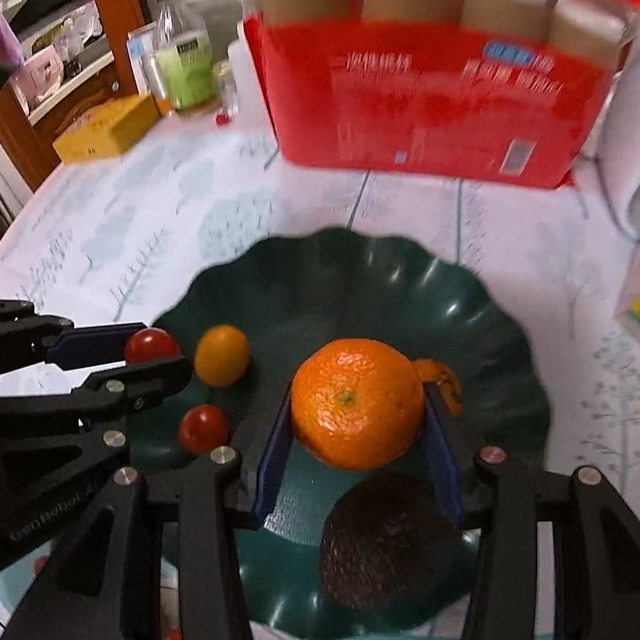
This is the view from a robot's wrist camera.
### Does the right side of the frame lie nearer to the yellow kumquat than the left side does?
No

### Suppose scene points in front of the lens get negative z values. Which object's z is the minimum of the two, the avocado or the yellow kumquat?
The yellow kumquat

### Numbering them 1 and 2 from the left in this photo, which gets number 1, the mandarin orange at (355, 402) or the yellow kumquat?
The yellow kumquat

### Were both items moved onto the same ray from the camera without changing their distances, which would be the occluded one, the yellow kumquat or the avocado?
The yellow kumquat

